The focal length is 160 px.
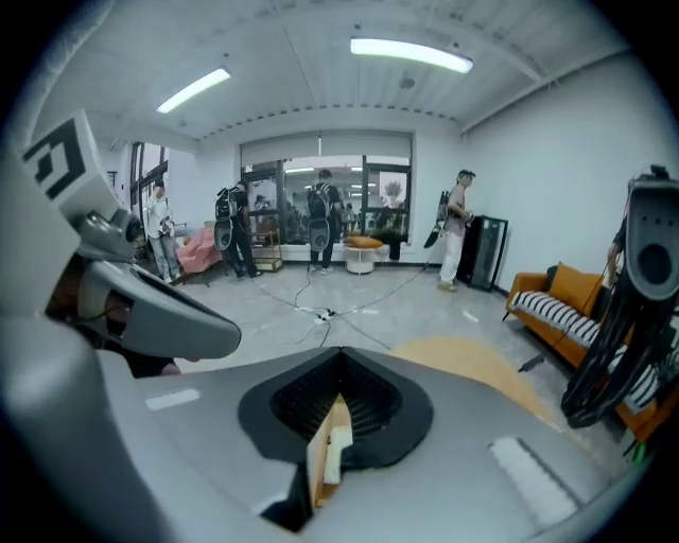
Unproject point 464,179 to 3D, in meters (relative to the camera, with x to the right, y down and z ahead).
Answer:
(1.559, -1.154, 1.605)

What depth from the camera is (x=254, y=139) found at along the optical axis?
2.314 m

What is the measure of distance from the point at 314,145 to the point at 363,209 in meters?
1.489

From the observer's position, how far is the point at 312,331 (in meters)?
1.211

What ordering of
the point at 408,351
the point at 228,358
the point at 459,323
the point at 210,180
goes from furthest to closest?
the point at 210,180 → the point at 459,323 → the point at 228,358 → the point at 408,351

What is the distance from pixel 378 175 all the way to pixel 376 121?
961 millimetres

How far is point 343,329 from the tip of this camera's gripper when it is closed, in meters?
1.218

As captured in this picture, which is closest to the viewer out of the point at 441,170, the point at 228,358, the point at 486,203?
the point at 228,358

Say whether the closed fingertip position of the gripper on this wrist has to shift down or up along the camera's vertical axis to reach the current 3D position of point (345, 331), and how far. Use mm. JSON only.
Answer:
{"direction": "down", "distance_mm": 435}

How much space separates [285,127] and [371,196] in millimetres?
2035

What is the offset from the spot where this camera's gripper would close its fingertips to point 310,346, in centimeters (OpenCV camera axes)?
(-22.0, 48.9, 95.0)

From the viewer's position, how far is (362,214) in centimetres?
288.8

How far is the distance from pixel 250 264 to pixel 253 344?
1561 millimetres

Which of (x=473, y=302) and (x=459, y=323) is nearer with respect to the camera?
(x=459, y=323)

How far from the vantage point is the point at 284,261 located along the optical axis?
2979 millimetres

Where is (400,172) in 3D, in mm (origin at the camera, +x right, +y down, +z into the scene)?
(1049, -1765, 2553)

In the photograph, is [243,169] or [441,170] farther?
[243,169]

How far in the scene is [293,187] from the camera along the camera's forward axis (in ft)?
9.226

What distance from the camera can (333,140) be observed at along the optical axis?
7.894 feet

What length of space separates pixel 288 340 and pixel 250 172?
3.325m

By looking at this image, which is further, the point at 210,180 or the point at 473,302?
the point at 210,180

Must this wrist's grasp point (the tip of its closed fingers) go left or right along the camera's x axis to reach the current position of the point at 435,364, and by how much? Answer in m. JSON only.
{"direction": "right", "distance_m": 0.293}

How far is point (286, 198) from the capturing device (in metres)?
2.901

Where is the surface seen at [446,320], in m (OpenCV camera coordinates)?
(0.948, 0.470, 1.285)

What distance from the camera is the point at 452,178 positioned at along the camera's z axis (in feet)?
7.309

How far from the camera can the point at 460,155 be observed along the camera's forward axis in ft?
6.758

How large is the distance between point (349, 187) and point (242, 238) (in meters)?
2.004
